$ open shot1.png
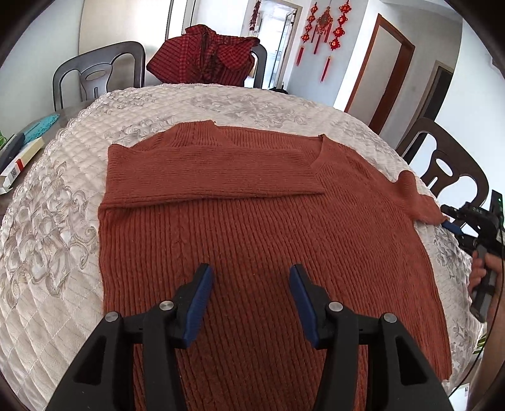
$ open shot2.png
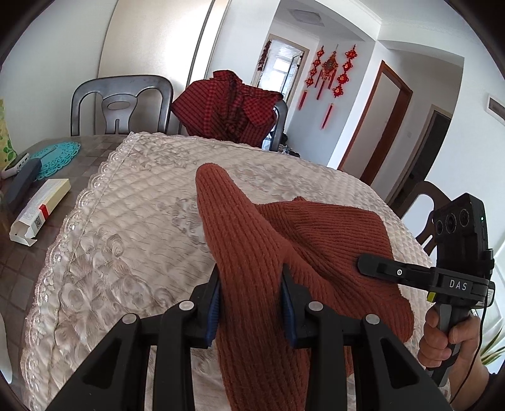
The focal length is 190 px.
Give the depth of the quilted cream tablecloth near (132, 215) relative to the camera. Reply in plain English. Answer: The quilted cream tablecloth near (132, 215) appears at a camera distance of 22.2 centimetres.
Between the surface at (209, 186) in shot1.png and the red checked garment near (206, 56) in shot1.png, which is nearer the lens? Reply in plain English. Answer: The red checked garment near (206, 56) in shot1.png and the surface at (209, 186) in shot1.png differ in depth, and the closer of them is the surface at (209, 186) in shot1.png.
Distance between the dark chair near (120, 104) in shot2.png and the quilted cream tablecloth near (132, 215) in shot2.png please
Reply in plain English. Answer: In the real scene, the dark chair near (120, 104) in shot2.png and the quilted cream tablecloth near (132, 215) in shot2.png are separated by 52.5 centimetres, point to point.
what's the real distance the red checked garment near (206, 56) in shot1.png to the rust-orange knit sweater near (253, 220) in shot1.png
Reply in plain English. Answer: The distance separating the red checked garment near (206, 56) in shot1.png and the rust-orange knit sweater near (253, 220) in shot1.png is roughly 72.7 centimetres.
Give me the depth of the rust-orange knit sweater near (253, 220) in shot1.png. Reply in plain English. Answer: In camera coordinates, the rust-orange knit sweater near (253, 220) in shot1.png has a depth of 14.3 centimetres.
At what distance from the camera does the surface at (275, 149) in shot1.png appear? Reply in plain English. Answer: From the lens, the surface at (275, 149) in shot1.png is about 21.0 centimetres away.
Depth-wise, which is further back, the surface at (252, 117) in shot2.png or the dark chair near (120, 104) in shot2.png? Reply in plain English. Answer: Of the two, the surface at (252, 117) in shot2.png and the dark chair near (120, 104) in shot2.png, the farther is the surface at (252, 117) in shot2.png.
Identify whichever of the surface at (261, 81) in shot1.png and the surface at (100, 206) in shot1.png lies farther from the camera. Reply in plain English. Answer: Looking at the surface at (261, 81) in shot1.png and the surface at (100, 206) in shot1.png, the one further back is the surface at (261, 81) in shot1.png.
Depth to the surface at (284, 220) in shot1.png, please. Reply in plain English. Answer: The surface at (284, 220) in shot1.png lies at roughly 14.9 centimetres from the camera.
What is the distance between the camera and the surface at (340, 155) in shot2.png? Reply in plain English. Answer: Seen from the camera, the surface at (340, 155) in shot2.png lies at a depth of 211.9 centimetres.
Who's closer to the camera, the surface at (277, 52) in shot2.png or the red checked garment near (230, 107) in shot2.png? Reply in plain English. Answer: When the surface at (277, 52) in shot2.png and the red checked garment near (230, 107) in shot2.png are compared by distance to the camera, the closer is the red checked garment near (230, 107) in shot2.png.
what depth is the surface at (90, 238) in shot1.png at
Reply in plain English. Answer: The scene depth at the surface at (90, 238) in shot1.png is 11.5 centimetres.
